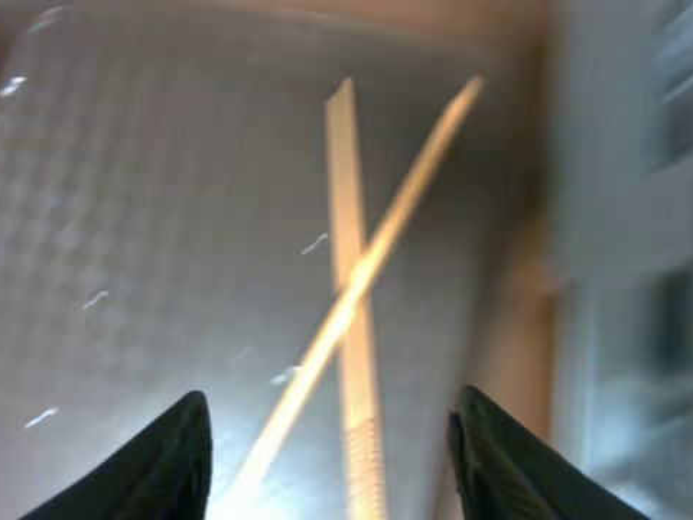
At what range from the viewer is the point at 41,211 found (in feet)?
0.78

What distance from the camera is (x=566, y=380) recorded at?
0.679 ft

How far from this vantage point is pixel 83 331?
0.23 metres

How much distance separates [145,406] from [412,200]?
16.9 centimetres

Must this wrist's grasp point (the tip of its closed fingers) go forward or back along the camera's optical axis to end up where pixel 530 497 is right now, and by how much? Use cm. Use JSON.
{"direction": "back", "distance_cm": 3.4}

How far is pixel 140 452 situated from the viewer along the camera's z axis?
7.1cm

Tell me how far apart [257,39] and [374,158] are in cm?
9.0

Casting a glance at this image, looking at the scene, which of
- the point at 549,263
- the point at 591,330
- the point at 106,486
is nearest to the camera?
the point at 106,486

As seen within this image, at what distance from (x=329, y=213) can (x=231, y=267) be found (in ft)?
0.19

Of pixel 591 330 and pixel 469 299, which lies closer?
pixel 591 330

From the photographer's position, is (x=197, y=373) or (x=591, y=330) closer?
(x=591, y=330)

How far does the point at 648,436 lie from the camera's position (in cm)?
21.8

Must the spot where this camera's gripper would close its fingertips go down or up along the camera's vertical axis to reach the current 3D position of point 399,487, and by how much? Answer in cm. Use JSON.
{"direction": "down", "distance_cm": 7.5}

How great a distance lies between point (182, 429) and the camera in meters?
0.08

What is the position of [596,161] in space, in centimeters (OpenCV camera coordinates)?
(10.3, -4.1, 19.8)

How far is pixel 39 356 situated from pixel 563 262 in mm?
260

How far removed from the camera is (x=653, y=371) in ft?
0.72

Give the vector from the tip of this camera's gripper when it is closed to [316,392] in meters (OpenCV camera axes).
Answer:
(-0.010, 0.030, 0.135)

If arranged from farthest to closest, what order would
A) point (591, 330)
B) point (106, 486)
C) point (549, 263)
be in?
point (549, 263) → point (591, 330) → point (106, 486)

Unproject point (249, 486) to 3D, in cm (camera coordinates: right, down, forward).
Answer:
(-4.8, 11.0, 22.6)

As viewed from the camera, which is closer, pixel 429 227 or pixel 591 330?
pixel 591 330

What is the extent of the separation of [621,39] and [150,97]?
0.727 feet

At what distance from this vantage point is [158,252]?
0.775ft

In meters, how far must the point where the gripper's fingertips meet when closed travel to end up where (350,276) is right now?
0.14

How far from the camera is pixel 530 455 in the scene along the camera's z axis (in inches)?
2.64

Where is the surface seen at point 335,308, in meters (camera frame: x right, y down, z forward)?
(-0.006, 0.024, 0.233)

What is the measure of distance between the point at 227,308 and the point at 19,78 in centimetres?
17.1
